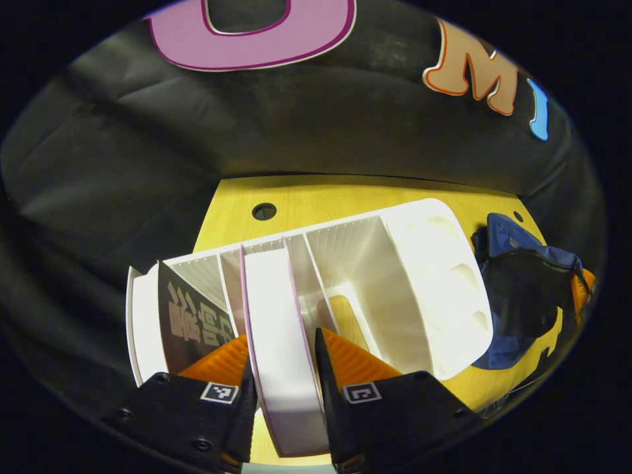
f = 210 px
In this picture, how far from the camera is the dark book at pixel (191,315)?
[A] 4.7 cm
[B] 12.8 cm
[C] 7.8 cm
[B] 12.8 cm

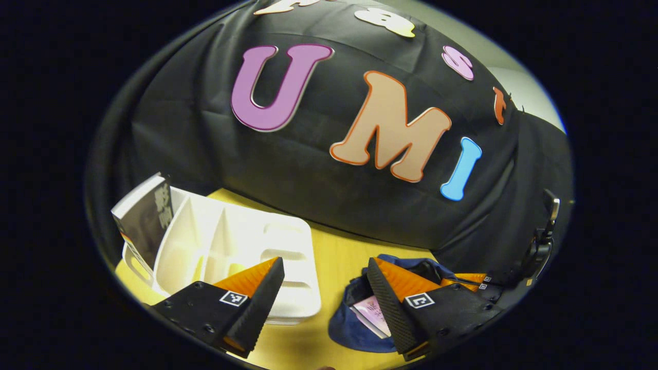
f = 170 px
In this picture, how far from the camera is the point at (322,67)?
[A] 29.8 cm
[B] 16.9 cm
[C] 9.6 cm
[A] 29.8 cm

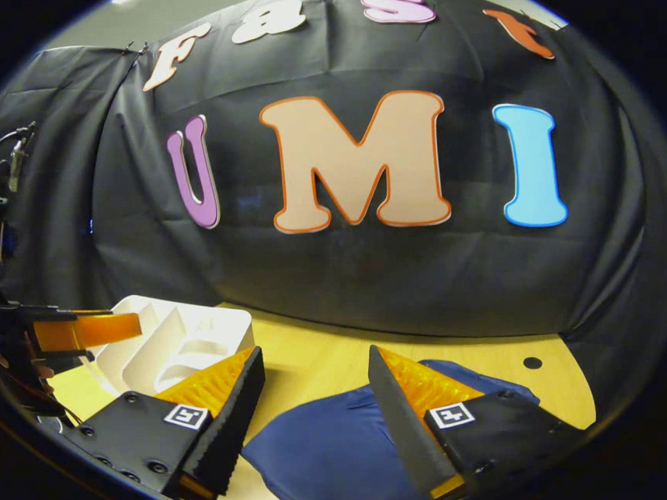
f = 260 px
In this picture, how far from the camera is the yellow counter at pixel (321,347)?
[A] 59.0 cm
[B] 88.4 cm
[A] 59.0 cm

